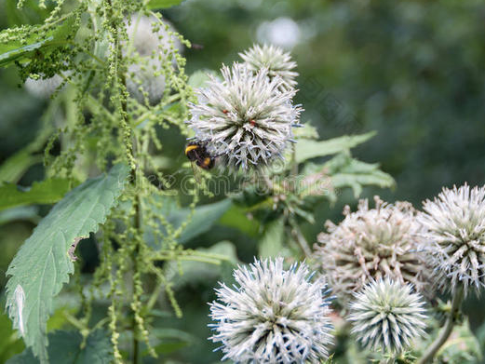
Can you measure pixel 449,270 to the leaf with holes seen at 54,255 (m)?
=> around 0.161 meters
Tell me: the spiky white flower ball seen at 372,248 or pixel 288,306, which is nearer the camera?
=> pixel 288,306
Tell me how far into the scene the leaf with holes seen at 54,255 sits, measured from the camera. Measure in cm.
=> around 30.7 centimeters
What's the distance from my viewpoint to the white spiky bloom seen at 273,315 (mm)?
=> around 307 millimeters
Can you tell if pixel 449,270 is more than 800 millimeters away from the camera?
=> no
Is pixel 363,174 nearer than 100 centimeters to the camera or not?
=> yes
